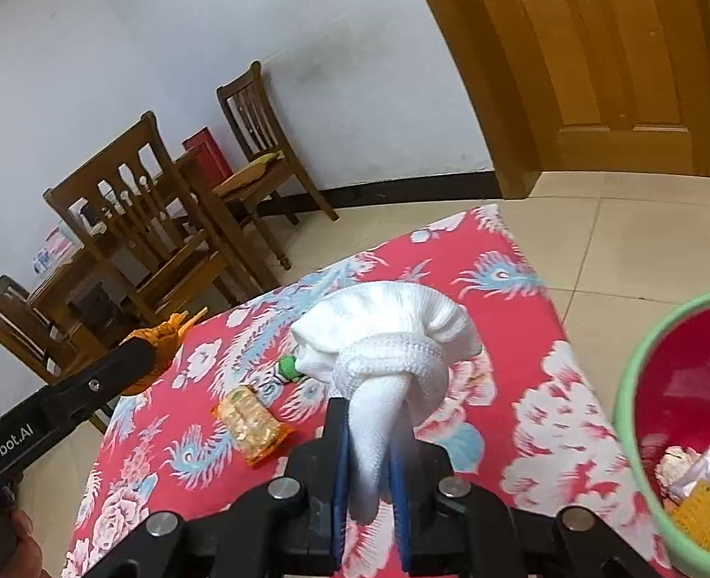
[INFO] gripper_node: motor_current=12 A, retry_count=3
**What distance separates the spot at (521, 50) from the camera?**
Approximately 120.6 cm

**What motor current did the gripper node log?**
The gripper node logged a motor current of 12 A.

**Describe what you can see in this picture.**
A black gripper holds a knotted white knitted cloth over a table with a red floral cover, with a shiny packet on the table, a green-rimmed tub to the right, and wooden chairs and a door behind.

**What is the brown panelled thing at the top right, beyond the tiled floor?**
A wooden door

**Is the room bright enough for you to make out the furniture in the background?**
Yes, the room is lit well enough to make out the furniture, though the image is a little soft.

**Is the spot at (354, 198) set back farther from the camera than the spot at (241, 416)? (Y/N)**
Y

